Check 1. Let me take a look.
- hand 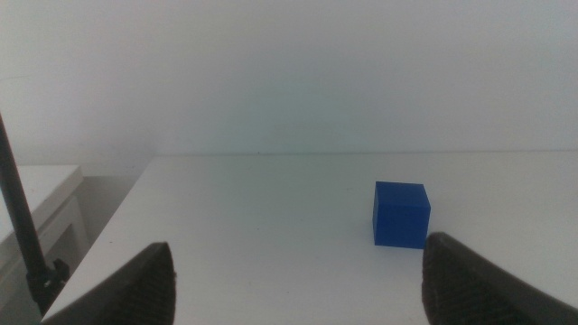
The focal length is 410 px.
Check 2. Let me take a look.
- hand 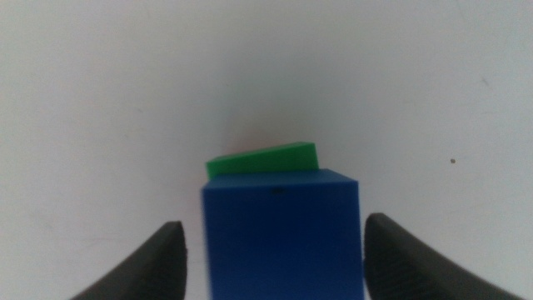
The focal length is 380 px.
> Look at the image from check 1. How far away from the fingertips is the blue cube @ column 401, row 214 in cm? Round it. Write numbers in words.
Thirty-one centimetres.
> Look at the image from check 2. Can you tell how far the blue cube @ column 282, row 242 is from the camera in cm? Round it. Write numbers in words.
Eleven centimetres.
